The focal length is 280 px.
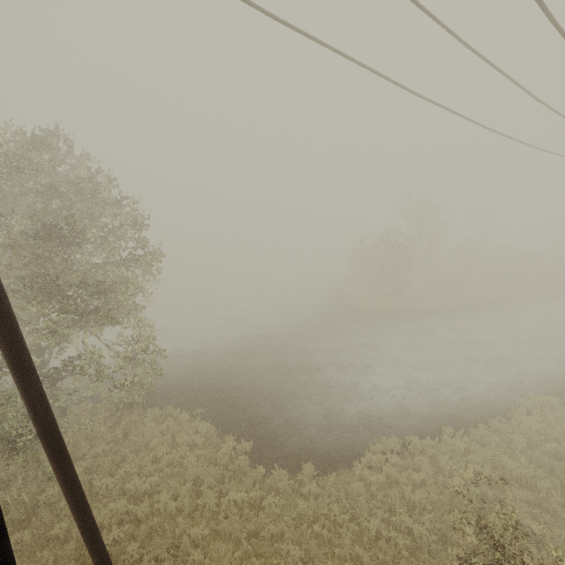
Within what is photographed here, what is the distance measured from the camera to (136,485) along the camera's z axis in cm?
878

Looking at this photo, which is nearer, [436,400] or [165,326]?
[436,400]

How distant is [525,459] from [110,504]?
1294 cm

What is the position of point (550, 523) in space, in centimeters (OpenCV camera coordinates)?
(723, 652, 762)

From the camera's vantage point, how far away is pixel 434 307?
81.9ft

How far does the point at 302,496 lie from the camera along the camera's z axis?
859cm

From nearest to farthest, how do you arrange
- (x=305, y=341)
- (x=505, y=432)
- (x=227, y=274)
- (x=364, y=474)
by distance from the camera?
(x=364, y=474), (x=505, y=432), (x=305, y=341), (x=227, y=274)

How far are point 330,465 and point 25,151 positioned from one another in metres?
14.3

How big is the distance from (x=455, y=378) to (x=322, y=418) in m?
7.81

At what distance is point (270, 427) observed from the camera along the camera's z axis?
11.5 m

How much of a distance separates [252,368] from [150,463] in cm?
707

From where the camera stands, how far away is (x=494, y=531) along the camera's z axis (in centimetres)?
518

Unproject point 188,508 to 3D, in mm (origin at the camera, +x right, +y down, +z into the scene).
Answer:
(-2665, 6419, 8008)

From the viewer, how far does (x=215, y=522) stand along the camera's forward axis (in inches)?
307

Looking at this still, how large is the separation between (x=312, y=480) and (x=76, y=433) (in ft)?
30.3

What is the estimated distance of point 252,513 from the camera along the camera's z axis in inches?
310

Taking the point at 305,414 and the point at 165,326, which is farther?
the point at 165,326

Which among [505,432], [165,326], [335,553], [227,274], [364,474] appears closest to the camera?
[335,553]

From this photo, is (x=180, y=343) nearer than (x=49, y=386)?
No

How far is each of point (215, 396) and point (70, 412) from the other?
5.89 m

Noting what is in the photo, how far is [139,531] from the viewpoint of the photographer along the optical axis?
7.54 metres

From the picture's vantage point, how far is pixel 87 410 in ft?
39.8
